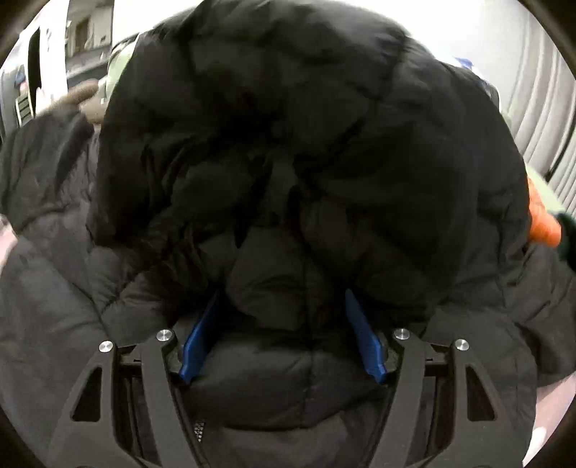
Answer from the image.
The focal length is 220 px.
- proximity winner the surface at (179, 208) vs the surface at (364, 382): the surface at (364, 382)
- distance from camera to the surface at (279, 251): 9 cm
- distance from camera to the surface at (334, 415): 7 cm
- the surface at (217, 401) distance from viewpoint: 6 cm
